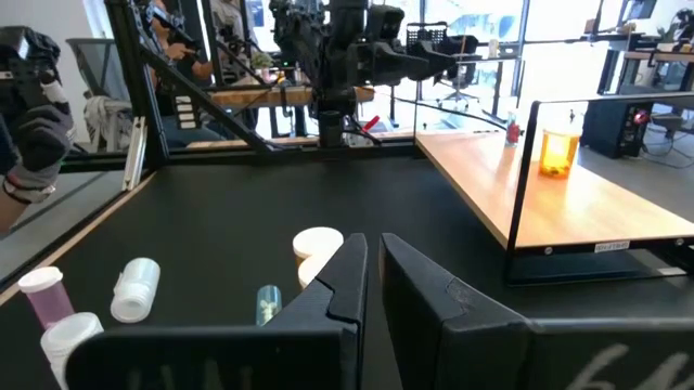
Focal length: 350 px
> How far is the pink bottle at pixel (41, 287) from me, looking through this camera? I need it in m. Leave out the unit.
0.250
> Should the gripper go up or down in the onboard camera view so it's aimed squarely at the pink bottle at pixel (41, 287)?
down
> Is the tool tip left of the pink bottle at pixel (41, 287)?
No
